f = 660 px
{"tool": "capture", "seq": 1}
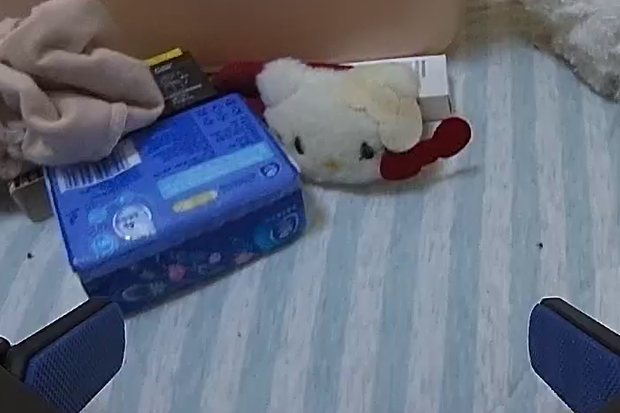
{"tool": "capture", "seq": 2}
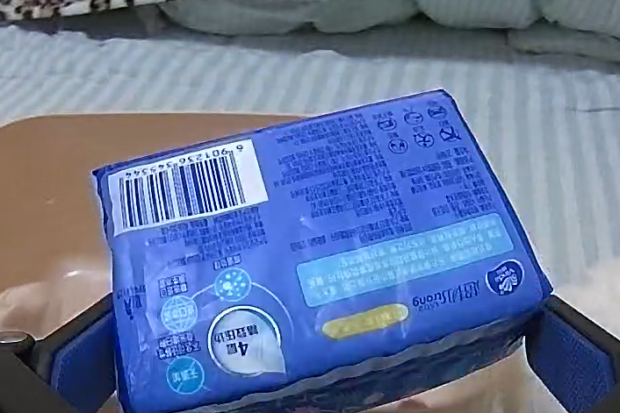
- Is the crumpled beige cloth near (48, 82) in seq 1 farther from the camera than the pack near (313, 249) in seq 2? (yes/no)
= Yes.
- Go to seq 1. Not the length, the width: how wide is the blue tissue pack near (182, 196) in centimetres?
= 9
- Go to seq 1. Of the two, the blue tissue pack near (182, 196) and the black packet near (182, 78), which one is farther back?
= black packet
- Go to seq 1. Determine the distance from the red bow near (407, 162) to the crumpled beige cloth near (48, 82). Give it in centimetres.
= 15
